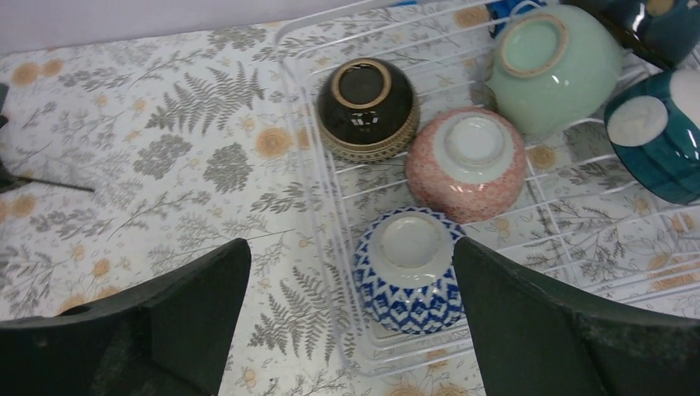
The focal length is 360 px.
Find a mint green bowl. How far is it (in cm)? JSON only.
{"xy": [553, 66], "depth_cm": 28.8}
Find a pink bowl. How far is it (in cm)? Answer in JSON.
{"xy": [466, 161], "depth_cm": 30.3}
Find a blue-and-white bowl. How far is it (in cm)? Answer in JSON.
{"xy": [408, 269], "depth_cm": 27.3}
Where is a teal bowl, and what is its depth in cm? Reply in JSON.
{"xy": [660, 136], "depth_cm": 26.7}
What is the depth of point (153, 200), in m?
0.42
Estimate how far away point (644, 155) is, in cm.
27.9
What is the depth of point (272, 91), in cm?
44.3
